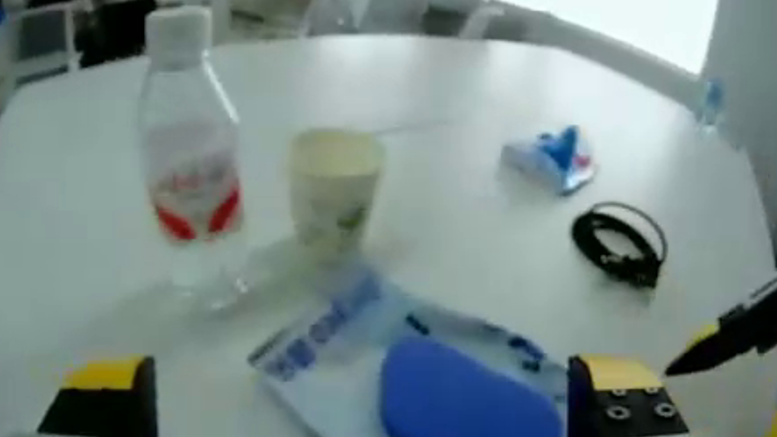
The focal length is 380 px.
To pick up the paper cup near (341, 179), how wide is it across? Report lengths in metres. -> 0.052 m.
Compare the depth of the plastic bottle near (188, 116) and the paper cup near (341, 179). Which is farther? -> The paper cup.
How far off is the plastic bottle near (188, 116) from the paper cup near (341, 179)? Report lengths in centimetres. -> 9.7 cm.
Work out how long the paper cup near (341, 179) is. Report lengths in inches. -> 3.6 in.
